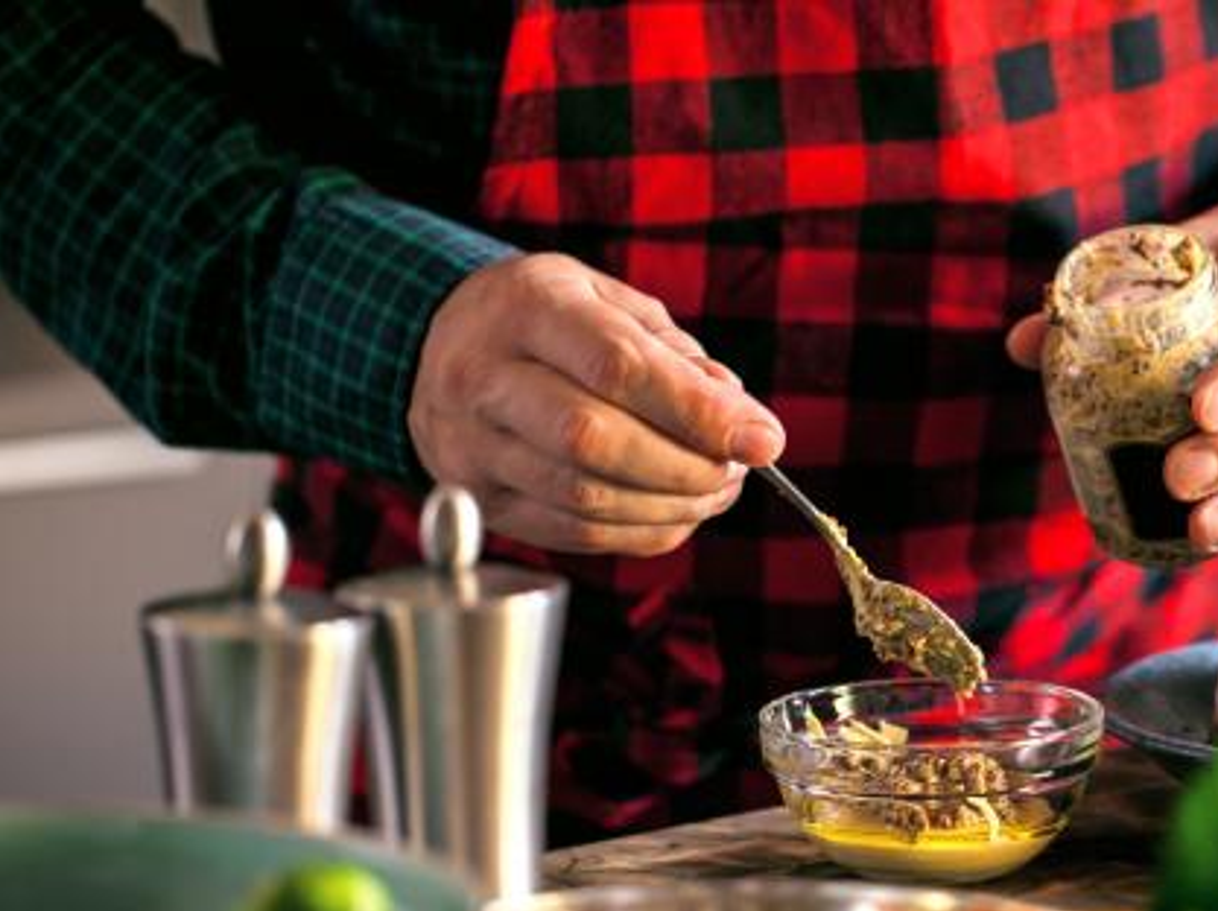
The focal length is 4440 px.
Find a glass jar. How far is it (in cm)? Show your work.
Location: (1134, 378)
Edge pixels: (1123, 559), (1140, 226)
Span in pixels = sqrt((1140 - 1123)^2 + (559 - 226)^2) = 333 px
True span ≈ 12.2 cm
Distance from the camera = focal length * true span / span in pixels = 4440 * 12.2 / 333 = 162.7 cm
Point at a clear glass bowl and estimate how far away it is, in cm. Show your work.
Location: (933, 772)
Edge pixels: (772, 772), (1088, 772)
Span in pixels = 1088 - 772 = 316 px
True span ≈ 10.8 cm
Distance from the camera = focal length * true span / span in pixels = 4440 * 10.8 / 316 = 151.7 cm
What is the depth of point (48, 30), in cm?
184.2
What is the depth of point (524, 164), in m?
1.770
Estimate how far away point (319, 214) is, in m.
1.752
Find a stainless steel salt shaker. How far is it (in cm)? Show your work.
Location: (462, 699)
Edge pixels: (448, 489), (486, 892)
Span in pixels = sqrt((486 - 448)^2 + (892 - 489)^2) = 405 px
True span ≈ 11.4 cm
Distance from the camera = focal length * true span / span in pixels = 4440 * 11.4 / 405 = 125.0 cm
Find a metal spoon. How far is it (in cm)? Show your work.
Location: (892, 608)
Edge pixels: (757, 468), (971, 690)
Span in pixels = sqrt((971 - 757)^2 + (690 - 468)^2) = 308 px
True span ≈ 11.1 cm
Distance from the camera = focal length * true span / span in pixels = 4440 * 11.1 / 308 = 160.0 cm
